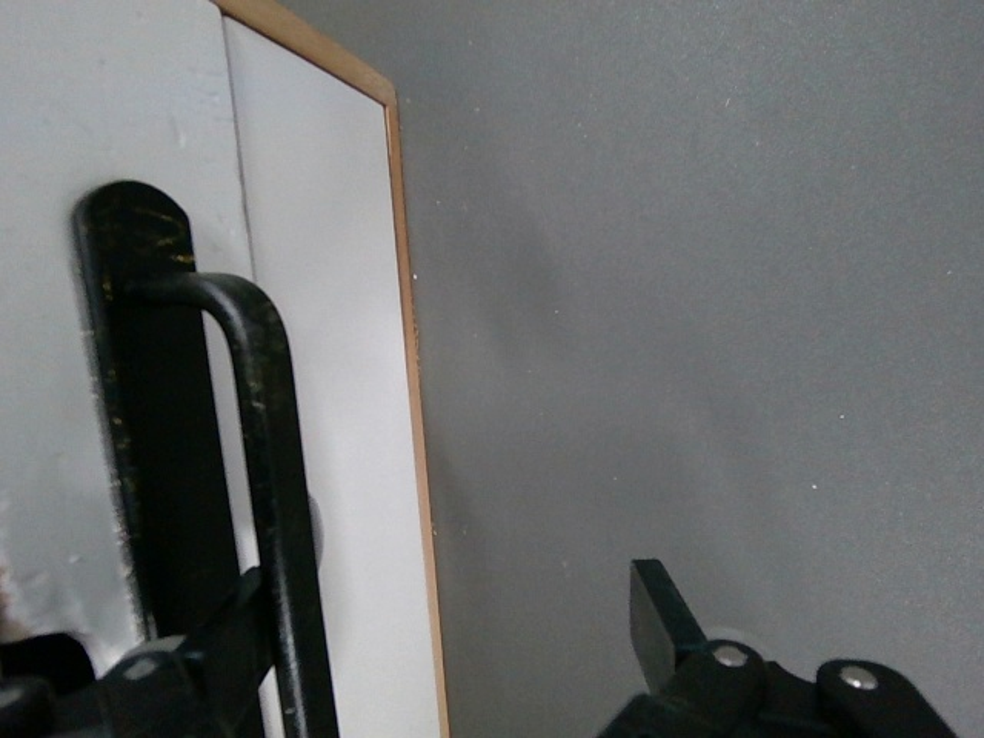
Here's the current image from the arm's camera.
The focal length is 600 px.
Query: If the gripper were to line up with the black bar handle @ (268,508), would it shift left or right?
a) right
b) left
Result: b) left
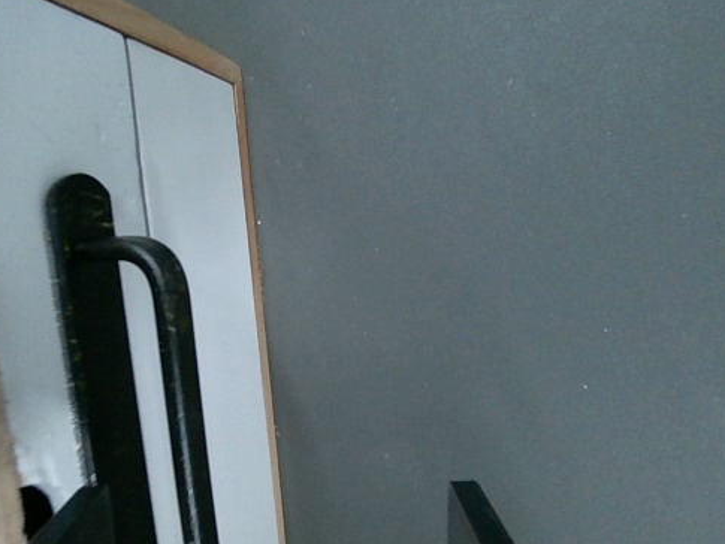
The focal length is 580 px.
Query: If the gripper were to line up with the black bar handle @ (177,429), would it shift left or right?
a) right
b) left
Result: b) left
